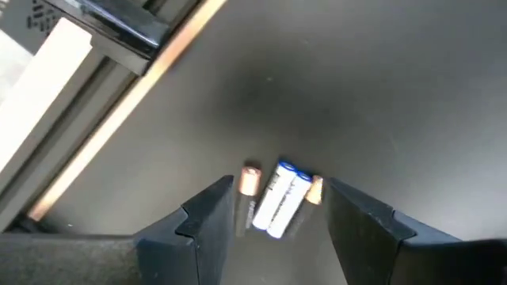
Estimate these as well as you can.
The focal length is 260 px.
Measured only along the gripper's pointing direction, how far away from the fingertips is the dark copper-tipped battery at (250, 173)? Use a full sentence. Along the gripper's pointing direction, the dark copper-tipped battery at (250, 173) lies ahead of the fingertips by 1.3 in.
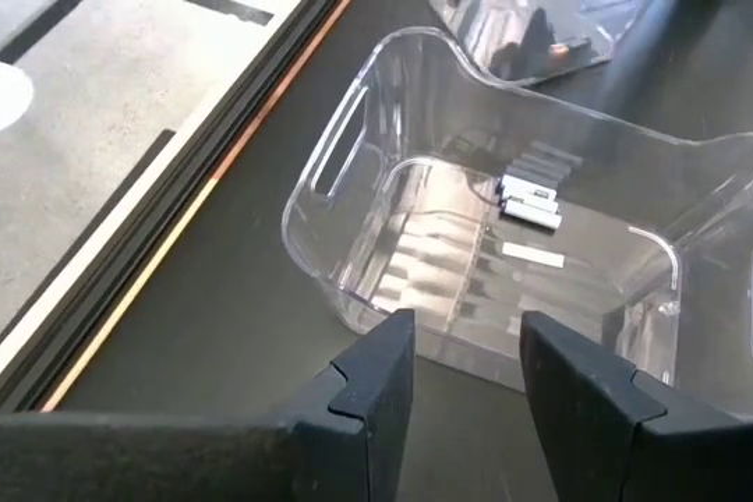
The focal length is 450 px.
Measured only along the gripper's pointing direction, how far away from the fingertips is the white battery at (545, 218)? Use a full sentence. Along the gripper's pointing direction, the white battery at (545, 218) lies ahead of the fingertips by 8.9 in.
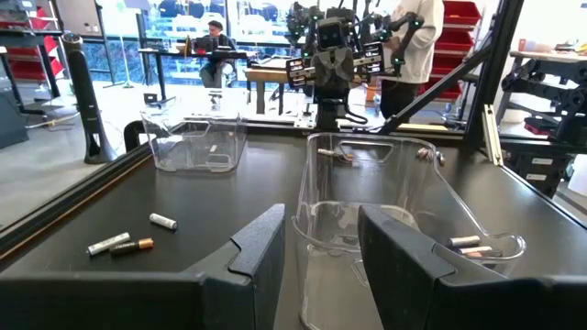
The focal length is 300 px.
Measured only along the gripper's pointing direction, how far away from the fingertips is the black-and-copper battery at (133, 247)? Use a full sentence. Along the gripper's pointing direction, the black-and-copper battery at (133, 247) lies ahead of the fingertips by 7.3 in.
